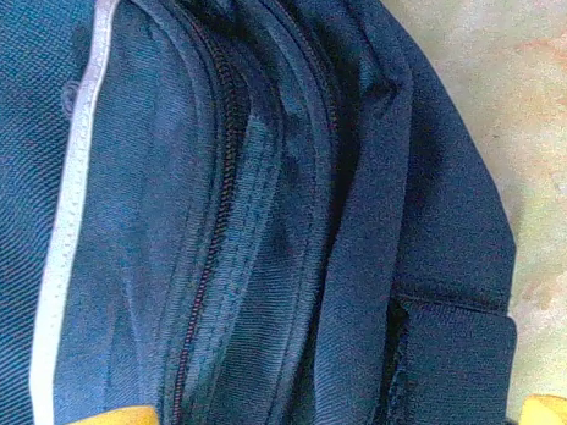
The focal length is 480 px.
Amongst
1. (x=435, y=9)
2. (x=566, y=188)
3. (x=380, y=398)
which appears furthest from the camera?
(x=435, y=9)

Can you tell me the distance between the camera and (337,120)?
0.135 metres

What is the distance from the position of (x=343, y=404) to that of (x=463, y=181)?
2.86 inches

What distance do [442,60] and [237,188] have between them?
9.4 cm

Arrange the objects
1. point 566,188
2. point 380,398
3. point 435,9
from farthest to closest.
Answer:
1. point 435,9
2. point 566,188
3. point 380,398

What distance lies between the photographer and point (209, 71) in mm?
136

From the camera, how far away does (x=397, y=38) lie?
14.2 centimetres

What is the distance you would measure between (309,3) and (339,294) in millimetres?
89

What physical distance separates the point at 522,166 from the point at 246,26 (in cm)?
10.0

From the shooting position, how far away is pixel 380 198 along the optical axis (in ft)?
0.421

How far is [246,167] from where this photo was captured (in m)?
0.135

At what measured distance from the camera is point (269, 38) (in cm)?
14.1

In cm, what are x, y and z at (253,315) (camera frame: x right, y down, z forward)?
(-0.9, 3.0, 13.9)

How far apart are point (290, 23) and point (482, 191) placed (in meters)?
0.075

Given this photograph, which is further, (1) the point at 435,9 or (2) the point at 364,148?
(1) the point at 435,9

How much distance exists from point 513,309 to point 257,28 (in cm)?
12.3

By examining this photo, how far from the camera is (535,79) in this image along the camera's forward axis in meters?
0.153

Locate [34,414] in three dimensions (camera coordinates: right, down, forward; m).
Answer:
(-0.100, 0.082, 0.197)

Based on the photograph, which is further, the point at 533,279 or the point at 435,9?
the point at 435,9

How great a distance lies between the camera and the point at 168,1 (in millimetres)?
144

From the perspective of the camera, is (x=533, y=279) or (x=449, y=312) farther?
(x=533, y=279)

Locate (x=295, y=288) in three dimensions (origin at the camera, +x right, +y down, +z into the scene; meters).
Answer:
(0.003, 0.022, 0.134)

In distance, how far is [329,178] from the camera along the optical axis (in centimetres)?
13.2
